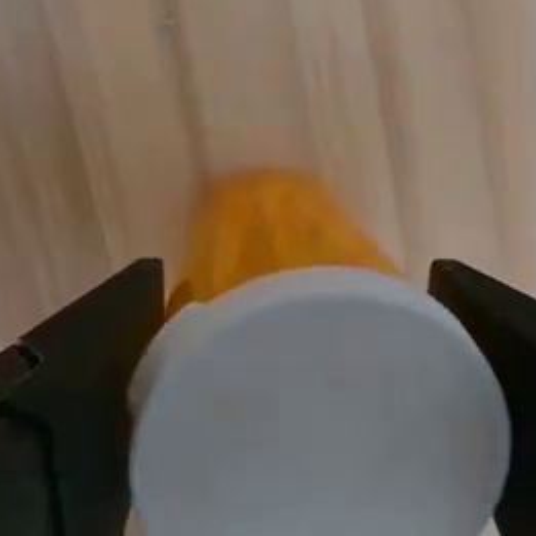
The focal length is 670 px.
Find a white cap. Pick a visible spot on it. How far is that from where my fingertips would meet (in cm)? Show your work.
Where the fingertips would meet: pixel (307, 285), depth ~ 10.9 cm
White cap: pixel (317, 401), depth ~ 7.8 cm
Ahead = object depth - fingertip depth = 7.8 - 10.9 = -3.1 cm
Right of the fingertips ~ -0.2 cm
Down from the fingertips ~ 0.8 cm
Straight-line distance = sqrt(ahead**2 + right**2 + down**2) = sqrt((-3.1)**2 + (-0.2)**2 + 0.8**2) = 3.2 cm
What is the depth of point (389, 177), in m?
0.142
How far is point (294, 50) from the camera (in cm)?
13.3
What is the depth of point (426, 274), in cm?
14.9
